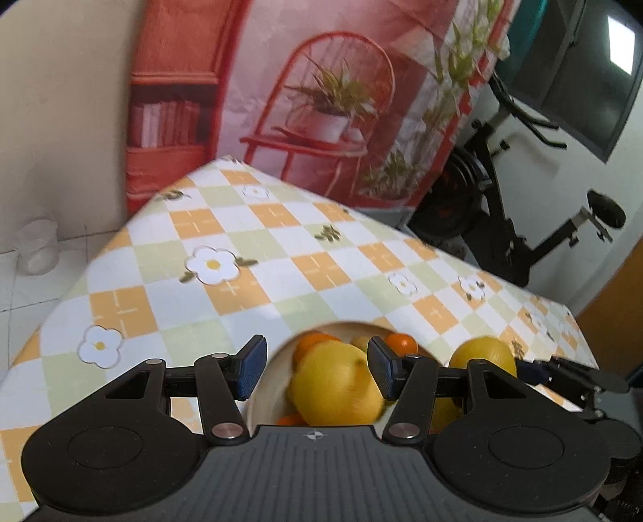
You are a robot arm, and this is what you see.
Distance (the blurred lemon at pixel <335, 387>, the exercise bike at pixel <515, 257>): 1315 mm
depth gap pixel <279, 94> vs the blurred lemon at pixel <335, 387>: 481 mm
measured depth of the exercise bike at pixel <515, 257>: 1132 mm
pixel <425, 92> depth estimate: 878 mm
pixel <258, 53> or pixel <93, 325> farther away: pixel <258, 53>
